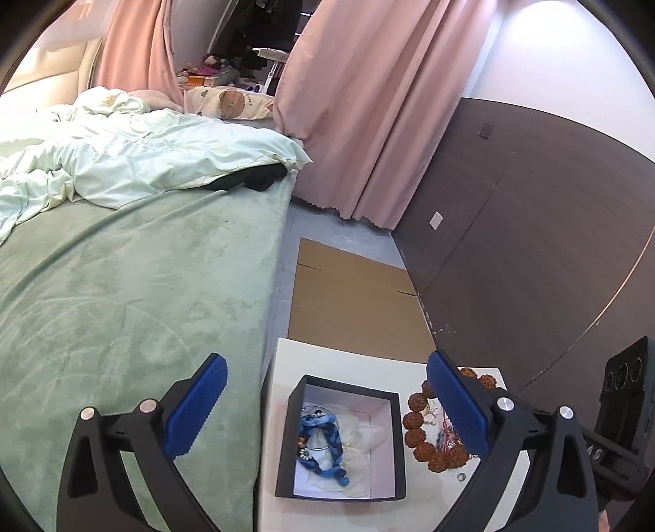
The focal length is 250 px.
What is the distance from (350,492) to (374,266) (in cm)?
132.0

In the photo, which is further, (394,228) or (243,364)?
(394,228)

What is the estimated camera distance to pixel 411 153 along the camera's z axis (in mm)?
1393

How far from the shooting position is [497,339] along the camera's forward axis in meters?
0.78

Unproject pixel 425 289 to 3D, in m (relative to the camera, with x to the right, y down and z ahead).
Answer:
(0.538, 0.051, 1.314)

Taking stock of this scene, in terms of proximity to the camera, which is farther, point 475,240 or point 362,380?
point 475,240

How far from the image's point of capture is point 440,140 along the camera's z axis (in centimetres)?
136.4

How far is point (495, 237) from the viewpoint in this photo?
888 mm

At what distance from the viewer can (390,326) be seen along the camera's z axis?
3.647 feet

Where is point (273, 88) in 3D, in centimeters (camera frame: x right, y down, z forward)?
(-35.0, -124.3, 125.1)

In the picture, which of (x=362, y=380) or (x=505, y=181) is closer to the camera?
(x=362, y=380)

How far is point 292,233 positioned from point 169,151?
921 mm

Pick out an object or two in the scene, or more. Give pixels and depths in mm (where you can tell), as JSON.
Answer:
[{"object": "black open box", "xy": [399, 446]}, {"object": "green cover", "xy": [123, 295], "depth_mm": 258}, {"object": "dark wood wall panel", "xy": [532, 246], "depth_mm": 695}, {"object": "blue braided band", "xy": [324, 430]}, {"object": "brown bead bracelet", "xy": [416, 422]}]

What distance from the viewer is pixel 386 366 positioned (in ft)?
1.13

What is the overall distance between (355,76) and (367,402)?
1591 millimetres

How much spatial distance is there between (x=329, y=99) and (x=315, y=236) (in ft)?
2.78

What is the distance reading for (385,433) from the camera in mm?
224

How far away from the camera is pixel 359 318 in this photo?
1.08 metres
